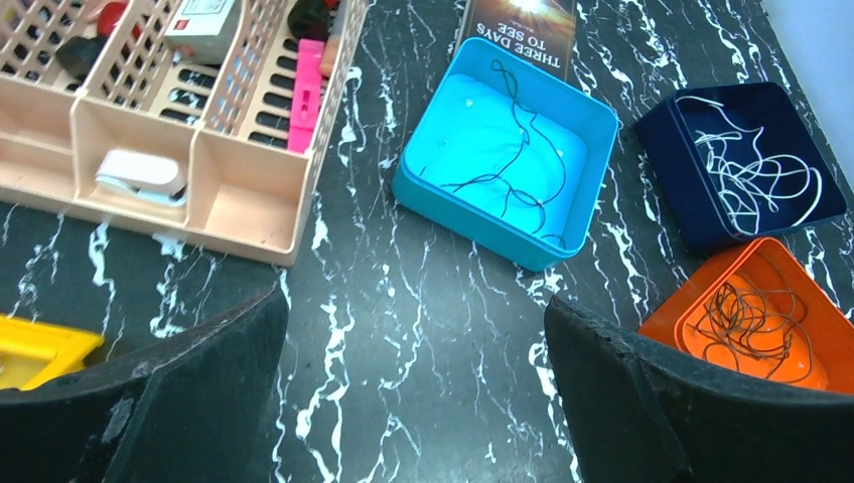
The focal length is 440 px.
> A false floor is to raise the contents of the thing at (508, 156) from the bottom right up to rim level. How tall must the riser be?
55mm
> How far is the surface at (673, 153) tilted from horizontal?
89 degrees
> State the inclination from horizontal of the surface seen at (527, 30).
3 degrees
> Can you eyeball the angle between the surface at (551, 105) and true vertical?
3 degrees
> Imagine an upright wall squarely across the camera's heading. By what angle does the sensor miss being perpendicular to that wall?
24 degrees
